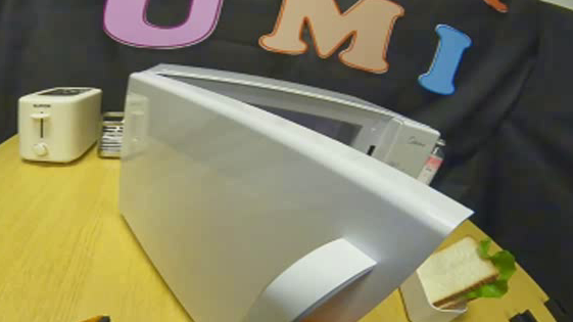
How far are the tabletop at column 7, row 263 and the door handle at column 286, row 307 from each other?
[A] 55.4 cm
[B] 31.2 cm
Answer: B
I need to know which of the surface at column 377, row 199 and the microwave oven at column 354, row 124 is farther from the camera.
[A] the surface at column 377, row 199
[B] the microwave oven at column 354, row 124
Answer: B
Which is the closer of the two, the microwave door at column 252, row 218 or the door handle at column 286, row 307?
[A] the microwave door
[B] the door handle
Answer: B
